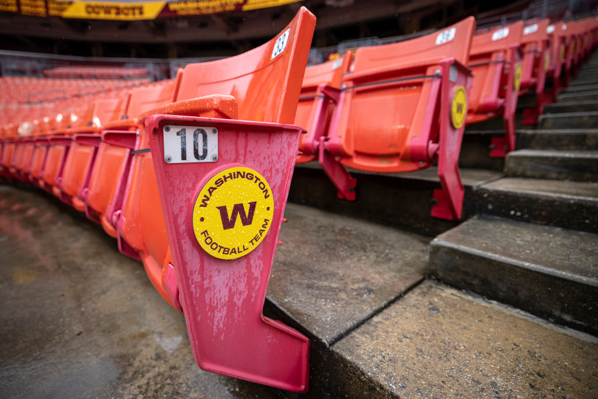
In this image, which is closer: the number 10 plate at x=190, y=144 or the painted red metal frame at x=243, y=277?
The number 10 plate.
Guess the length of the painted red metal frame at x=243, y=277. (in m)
Approx. 0.49 m.
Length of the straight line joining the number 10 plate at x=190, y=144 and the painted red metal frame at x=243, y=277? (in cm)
Approx. 27 cm.
